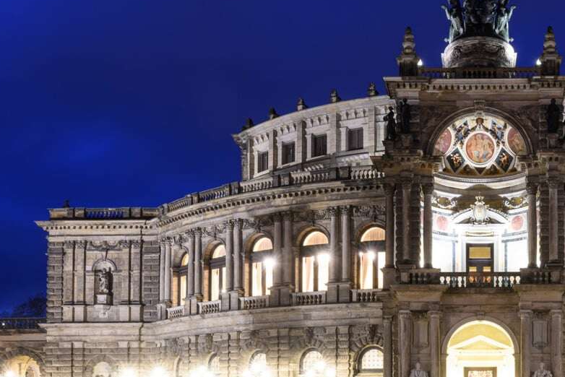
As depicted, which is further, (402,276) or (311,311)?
(311,311)

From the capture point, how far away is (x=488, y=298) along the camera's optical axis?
2430 inches

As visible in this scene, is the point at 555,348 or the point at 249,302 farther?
the point at 249,302

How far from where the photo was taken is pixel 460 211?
69.4 metres

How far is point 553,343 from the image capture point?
6066 centimetres

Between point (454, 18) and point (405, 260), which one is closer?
point (405, 260)

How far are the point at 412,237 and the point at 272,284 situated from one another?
15.1m

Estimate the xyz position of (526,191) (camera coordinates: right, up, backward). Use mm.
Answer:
(12816, -132, -65602)

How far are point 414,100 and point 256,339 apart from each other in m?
19.8

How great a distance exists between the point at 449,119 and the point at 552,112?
5175 millimetres

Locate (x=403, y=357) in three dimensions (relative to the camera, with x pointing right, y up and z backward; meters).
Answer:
(5.89, -8.24, -60.83)

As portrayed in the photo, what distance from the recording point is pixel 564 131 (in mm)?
63361

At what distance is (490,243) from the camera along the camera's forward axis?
2765 inches

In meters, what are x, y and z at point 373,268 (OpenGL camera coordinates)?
(5.27, -4.64, -72.79)

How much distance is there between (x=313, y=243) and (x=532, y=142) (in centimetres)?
1678

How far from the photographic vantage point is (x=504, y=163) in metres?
66.8

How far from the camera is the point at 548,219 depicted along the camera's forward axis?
62763 mm

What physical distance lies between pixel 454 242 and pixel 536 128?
971 centimetres

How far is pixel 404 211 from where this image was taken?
6275 cm

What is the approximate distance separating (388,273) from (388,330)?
3.27m

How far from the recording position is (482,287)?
61.7 meters
